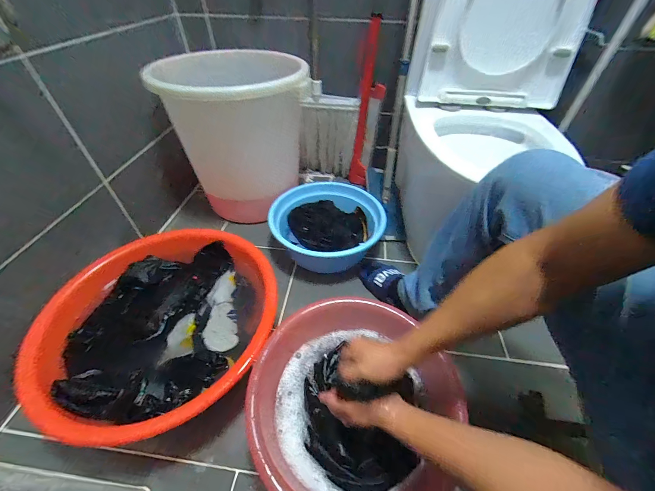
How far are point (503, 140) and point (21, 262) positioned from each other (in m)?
1.357

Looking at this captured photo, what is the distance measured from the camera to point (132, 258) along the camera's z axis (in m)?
0.743

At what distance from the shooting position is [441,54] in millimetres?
780

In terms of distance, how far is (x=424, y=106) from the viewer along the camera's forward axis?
2.898 ft

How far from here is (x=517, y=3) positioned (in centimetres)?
87.1

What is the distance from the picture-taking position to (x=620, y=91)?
0.797 metres

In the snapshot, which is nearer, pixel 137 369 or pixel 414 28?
pixel 137 369

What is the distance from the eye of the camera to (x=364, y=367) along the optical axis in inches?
16.57

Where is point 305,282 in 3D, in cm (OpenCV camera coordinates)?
(-6.9, 11.7, 88.0)

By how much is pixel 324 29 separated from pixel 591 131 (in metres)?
0.987

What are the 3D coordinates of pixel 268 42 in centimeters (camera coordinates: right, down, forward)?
(-26.6, -91.6, 125.4)

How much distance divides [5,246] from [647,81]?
5.532ft

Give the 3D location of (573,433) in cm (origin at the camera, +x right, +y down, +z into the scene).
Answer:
(50.1, 38.3, 56.5)

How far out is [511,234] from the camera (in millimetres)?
441

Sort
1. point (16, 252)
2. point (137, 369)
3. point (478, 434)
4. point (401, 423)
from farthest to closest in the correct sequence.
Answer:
point (16, 252), point (137, 369), point (401, 423), point (478, 434)

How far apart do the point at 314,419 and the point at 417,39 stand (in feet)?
4.276

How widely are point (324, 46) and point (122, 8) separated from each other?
75.9 cm

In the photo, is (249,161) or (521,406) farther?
(249,161)

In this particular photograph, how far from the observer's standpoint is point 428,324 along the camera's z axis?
16.01 inches

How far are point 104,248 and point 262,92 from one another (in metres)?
0.645

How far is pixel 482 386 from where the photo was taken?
2.262ft

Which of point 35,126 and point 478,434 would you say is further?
point 35,126

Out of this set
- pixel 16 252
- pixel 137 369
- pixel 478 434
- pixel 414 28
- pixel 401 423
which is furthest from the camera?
pixel 414 28
